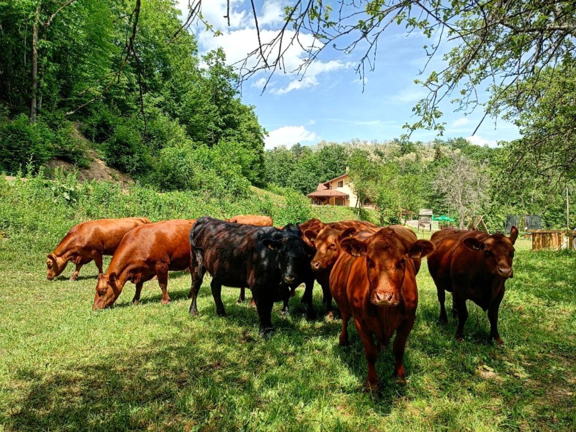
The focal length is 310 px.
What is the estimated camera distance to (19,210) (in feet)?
37.8

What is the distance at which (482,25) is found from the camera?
4.73m

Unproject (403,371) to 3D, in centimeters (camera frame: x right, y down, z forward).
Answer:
(142, 191, 377)

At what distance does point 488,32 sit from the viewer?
407 cm

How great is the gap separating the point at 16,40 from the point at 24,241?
1511cm

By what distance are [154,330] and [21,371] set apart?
1805mm

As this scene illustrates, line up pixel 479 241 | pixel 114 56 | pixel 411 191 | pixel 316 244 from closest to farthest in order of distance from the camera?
pixel 479 241 < pixel 316 244 < pixel 114 56 < pixel 411 191

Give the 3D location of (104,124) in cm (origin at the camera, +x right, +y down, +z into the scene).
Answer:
(-1326, -662, 2222)

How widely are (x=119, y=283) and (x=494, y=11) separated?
8318 millimetres

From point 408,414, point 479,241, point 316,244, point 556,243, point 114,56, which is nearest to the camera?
point 408,414

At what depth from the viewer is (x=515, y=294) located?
25.4 feet

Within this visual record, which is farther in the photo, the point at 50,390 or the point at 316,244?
the point at 316,244

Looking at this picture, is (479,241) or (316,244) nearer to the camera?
(479,241)

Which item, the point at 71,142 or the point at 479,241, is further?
the point at 71,142

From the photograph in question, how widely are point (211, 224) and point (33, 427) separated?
4.57 meters

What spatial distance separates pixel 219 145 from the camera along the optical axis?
111 ft

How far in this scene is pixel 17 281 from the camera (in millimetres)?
8477

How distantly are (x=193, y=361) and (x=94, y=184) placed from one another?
1342cm

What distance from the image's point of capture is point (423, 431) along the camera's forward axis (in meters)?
2.94

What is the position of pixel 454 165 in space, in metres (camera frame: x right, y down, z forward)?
(27.93, -8.48, 51.38)

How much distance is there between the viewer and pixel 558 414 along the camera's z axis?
3174mm

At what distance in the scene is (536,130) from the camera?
867 centimetres

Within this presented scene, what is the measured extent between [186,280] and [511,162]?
34.3ft
